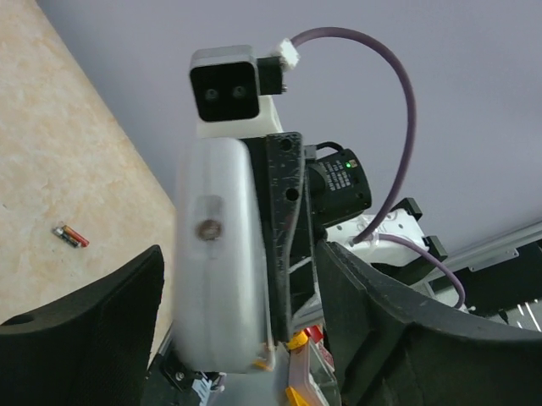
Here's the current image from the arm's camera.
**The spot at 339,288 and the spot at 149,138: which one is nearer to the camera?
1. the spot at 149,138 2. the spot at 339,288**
2. the spot at 339,288

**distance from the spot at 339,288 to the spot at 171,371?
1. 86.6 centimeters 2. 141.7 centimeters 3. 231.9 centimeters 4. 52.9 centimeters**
4. 52.9 centimeters

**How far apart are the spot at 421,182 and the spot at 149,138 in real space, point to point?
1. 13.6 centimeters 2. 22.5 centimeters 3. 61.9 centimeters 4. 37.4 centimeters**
3. 61.9 centimeters

